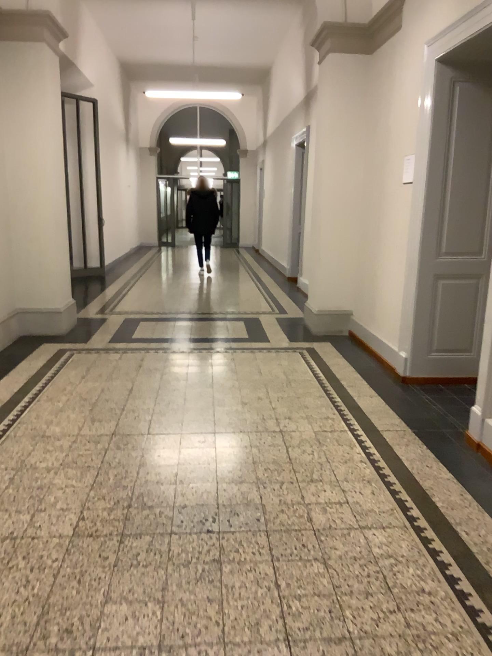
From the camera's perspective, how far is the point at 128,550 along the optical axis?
213cm

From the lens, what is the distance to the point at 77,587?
6.34 feet

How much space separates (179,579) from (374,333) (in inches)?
133

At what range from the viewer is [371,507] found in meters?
2.46

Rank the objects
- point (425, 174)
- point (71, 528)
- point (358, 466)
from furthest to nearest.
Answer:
point (425, 174) → point (358, 466) → point (71, 528)

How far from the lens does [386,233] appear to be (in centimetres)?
475

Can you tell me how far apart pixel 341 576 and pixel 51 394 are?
2.51 meters

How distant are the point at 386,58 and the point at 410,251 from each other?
2.02 meters

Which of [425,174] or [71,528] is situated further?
[425,174]

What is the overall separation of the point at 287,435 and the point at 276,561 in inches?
46.6

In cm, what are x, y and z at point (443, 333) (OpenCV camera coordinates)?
(154, 10, 422)

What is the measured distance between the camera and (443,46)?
356cm

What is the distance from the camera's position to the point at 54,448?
2.98 metres

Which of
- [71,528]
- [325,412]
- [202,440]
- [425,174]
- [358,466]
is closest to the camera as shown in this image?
[71,528]

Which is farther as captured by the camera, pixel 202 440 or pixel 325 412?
pixel 325 412

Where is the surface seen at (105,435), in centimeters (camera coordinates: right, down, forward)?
(-81, 66, 315)

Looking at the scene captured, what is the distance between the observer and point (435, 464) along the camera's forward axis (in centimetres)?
284

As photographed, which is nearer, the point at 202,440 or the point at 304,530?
the point at 304,530

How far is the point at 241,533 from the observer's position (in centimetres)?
226

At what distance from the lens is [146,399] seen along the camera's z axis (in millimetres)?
3752

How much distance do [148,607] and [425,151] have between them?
3.41 meters

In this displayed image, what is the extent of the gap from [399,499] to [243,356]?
8.15 ft

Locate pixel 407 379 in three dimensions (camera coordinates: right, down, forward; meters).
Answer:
(1.26, 0.45, 4.23)
